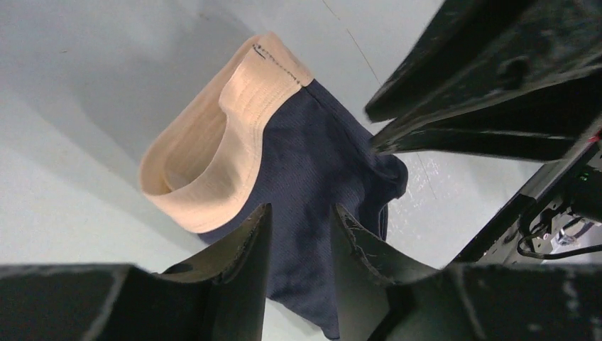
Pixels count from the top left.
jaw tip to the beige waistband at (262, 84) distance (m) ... 0.076
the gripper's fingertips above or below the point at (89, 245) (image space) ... above
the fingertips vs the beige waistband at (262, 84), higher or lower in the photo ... lower
